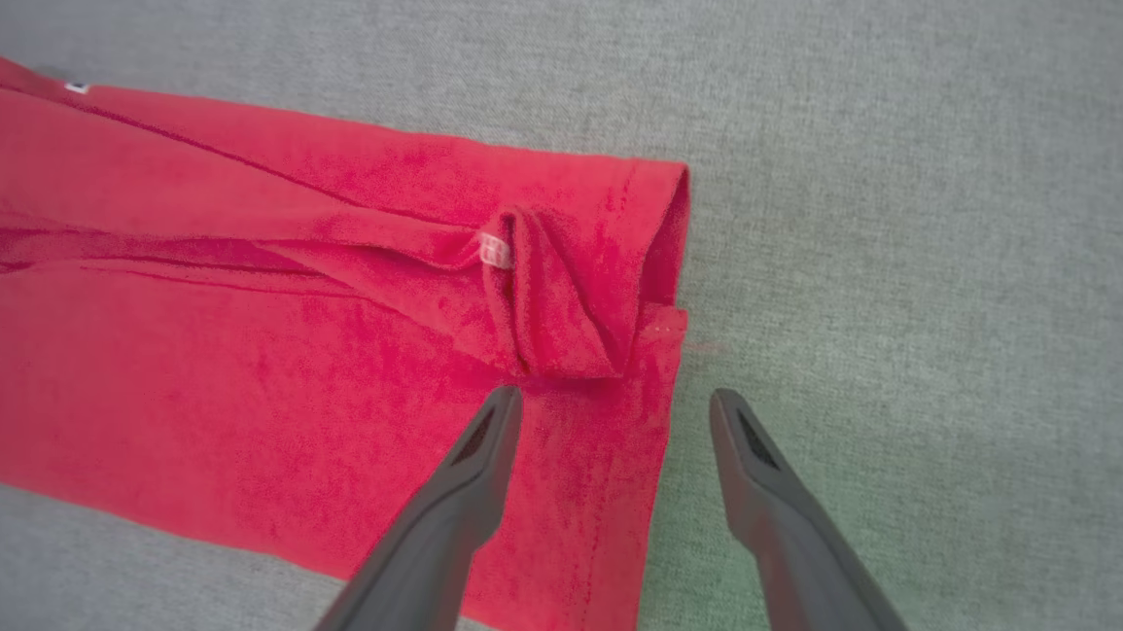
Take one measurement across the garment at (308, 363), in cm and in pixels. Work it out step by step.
Physical span: about 13.2 cm
Endpoints: (279, 555), (346, 123)
Apparent span = sqrt((346 - 279)^2 + (555 - 123)^2) = 437 px
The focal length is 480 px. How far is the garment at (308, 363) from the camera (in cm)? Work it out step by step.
Depth = focal length * physical span / apparent span = 480 * 13.2 / 437 = 14.5 cm
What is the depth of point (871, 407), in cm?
13.1
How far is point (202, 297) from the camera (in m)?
0.14
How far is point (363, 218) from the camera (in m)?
0.14
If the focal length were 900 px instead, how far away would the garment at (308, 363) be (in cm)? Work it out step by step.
Depth = focal length * physical span / apparent span = 900 * 13.2 / 437 = 27.2 cm
